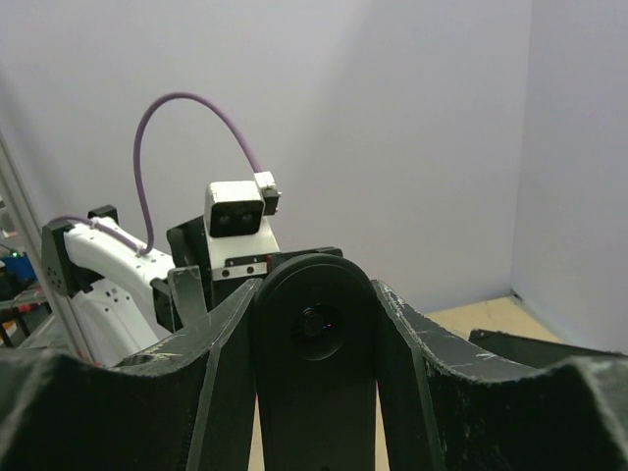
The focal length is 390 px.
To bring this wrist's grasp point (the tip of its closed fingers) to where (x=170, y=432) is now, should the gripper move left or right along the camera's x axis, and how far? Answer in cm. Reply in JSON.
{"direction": "left", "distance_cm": 2.2}

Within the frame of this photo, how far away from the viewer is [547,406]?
3.9cm

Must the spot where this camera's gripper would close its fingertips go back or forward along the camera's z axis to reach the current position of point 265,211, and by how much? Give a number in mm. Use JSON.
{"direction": "forward", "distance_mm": 170}

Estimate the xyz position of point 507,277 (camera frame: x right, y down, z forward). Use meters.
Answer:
(0.483, 0.093, 0.998)

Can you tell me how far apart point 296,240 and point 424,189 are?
12.12 inches

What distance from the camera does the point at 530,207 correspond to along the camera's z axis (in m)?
0.880

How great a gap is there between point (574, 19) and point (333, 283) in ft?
2.681

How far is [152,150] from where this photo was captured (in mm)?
740

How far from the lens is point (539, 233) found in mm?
864

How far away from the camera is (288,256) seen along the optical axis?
1.061 ft

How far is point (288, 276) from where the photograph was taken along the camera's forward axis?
12.0 cm

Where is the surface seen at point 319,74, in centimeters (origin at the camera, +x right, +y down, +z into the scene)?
(-0.5, -32.1, 73.8)

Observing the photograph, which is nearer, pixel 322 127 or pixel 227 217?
pixel 227 217

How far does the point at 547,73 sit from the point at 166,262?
0.787 m

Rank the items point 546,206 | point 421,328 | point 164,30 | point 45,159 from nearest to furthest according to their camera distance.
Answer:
point 421,328, point 164,30, point 45,159, point 546,206

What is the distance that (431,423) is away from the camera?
0.069 metres

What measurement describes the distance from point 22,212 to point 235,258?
2.161 ft

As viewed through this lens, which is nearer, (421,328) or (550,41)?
(421,328)

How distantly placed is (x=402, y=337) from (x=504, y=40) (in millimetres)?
882

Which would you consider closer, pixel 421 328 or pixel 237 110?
pixel 421 328

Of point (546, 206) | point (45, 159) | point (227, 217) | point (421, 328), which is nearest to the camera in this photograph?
point (421, 328)

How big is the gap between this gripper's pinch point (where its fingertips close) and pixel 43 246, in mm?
537

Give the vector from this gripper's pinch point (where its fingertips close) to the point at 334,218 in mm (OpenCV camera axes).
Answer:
(29, -69, 705)

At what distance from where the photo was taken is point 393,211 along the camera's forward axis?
0.873 metres

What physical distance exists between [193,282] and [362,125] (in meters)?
0.601

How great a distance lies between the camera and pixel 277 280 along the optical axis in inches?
4.73

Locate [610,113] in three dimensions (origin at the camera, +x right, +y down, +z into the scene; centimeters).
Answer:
(48.5, -21.5, 63.9)
